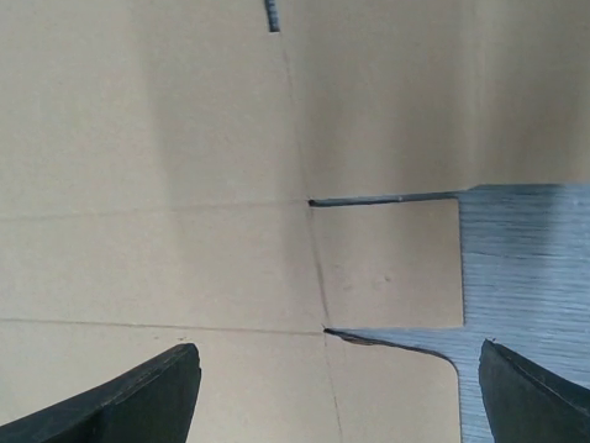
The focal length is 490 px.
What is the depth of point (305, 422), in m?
0.247
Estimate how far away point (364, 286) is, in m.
0.202
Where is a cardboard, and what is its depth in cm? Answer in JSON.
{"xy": [390, 256], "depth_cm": 19.2}
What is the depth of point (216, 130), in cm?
19.1
